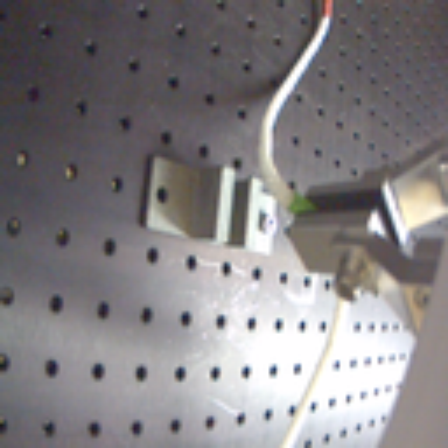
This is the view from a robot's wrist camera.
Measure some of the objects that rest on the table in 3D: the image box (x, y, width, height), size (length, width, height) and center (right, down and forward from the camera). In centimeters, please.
- silver metal bracket: [144, 158, 132, 98], [9.0, 3.1, 3.0], [0.3, -0.5, 20.9] cm

